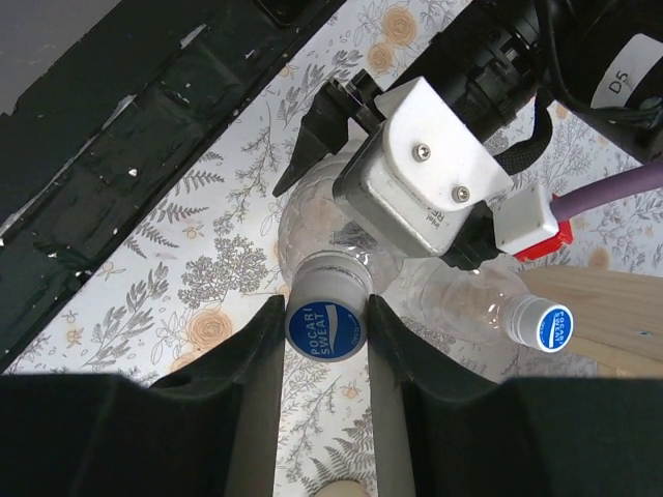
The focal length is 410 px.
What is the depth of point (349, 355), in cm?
14.0
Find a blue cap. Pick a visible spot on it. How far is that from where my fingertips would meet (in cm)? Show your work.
Where the fingertips would meet: at (328, 305), depth ≈ 14.9 cm
Blue cap: at (326, 327), depth ≈ 13.6 cm
Ahead = object depth − fingertip depth = 13.6 − 14.9 = -1.3 cm
Right of the fingertips ≈ 0.0 cm
Down from the fingertips ≈ 0.6 cm
Total distance = √(ahead² + right² + down²) = √((-1.3)² + 0.0² + 0.6²) = 1.4 cm
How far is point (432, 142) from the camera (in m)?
0.13
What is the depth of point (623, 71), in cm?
14.5
